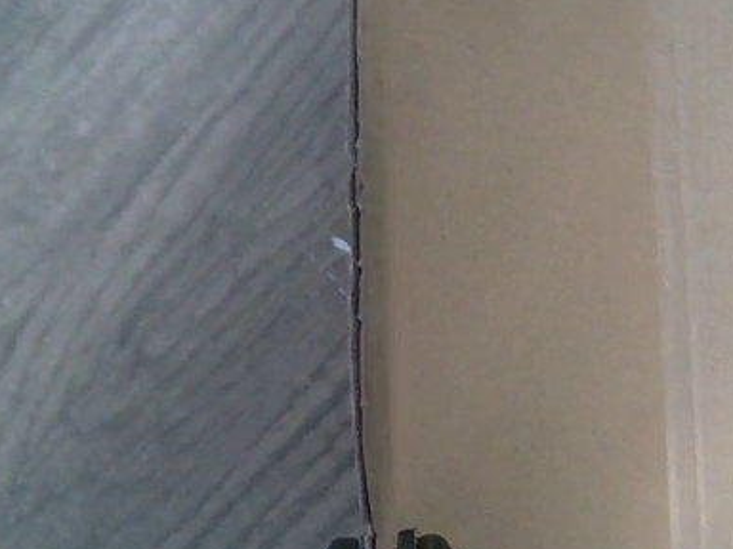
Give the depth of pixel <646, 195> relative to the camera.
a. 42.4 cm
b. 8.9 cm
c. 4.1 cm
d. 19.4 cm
d

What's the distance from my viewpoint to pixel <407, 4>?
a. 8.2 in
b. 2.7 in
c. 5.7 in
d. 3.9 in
c

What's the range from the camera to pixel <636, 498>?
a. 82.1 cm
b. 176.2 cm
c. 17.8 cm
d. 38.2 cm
c

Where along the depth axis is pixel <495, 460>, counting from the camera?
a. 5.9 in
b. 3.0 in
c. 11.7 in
a

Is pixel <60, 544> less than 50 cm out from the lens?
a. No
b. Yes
b

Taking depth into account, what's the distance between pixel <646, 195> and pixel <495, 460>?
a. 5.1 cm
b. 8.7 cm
b

